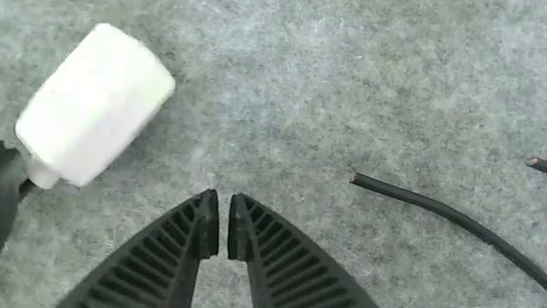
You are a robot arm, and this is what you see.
1. To pick up the white plug at (x=110, y=85), how wide is it across?
3.2 centimeters
2. Please estimate the real-world length of the white plug at (x=110, y=85), taking its longest visible dimension.
5.7 centimeters
3. depth of the white plug at (x=110, y=85)
13.4 centimeters
